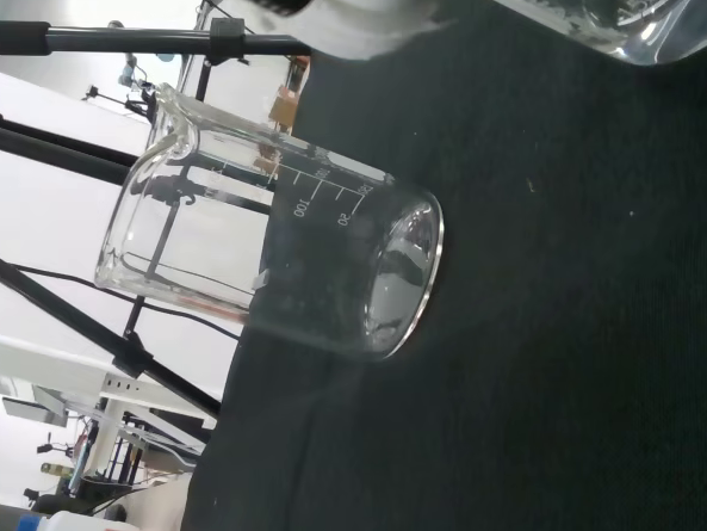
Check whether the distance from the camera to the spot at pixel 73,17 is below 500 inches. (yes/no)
Yes.
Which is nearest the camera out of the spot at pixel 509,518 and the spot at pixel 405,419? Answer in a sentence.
The spot at pixel 509,518 is in front.
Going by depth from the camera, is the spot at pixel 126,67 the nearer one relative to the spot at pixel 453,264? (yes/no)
No.
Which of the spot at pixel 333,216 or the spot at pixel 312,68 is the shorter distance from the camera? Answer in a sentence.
That would be the spot at pixel 333,216.
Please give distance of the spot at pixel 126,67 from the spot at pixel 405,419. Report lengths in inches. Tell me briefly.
approx 274.0 inches
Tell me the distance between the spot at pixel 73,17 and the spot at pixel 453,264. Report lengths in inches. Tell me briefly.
Around 238.0 inches.
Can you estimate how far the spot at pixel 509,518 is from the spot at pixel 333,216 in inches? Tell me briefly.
approx 4.4 inches
